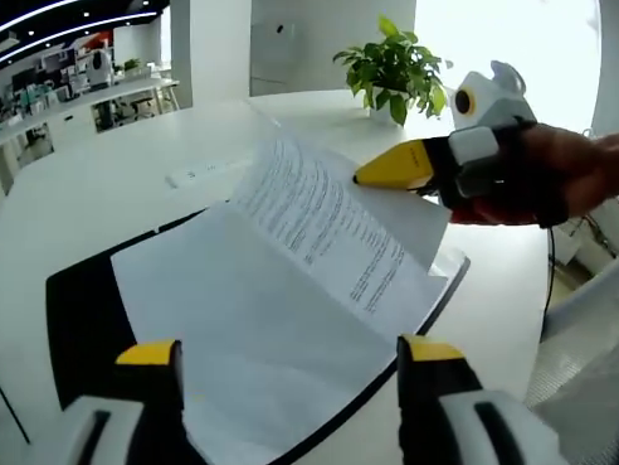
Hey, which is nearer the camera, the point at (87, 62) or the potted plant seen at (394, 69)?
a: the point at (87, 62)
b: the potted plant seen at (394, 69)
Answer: b
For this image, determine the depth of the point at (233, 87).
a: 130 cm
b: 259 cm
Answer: b
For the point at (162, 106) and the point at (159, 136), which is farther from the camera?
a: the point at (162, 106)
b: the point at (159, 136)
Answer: a
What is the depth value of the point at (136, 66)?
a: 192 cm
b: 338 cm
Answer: b
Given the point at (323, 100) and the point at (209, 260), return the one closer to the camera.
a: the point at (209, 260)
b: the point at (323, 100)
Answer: a
